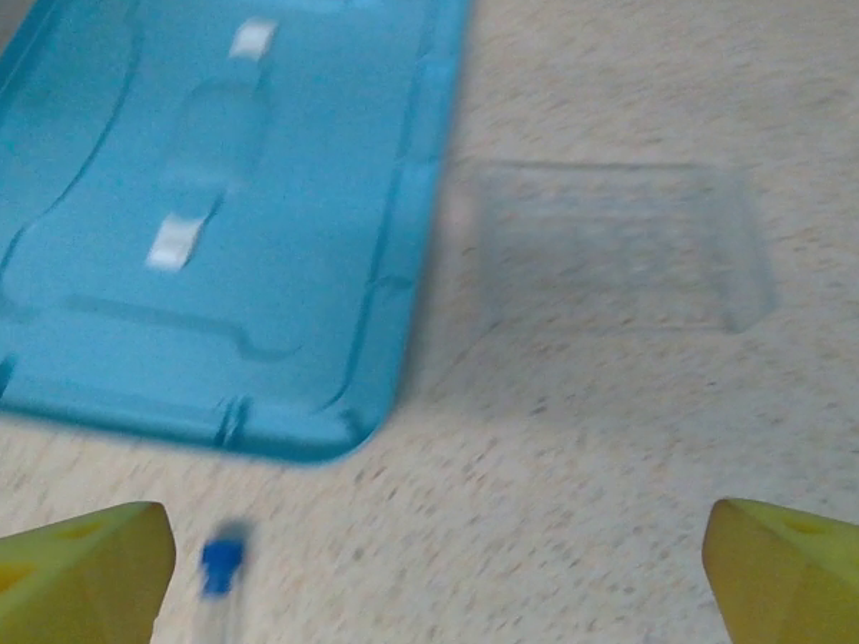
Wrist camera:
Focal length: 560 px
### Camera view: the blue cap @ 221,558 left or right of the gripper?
left

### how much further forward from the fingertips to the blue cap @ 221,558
9.0 cm

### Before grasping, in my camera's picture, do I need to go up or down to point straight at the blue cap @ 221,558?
down

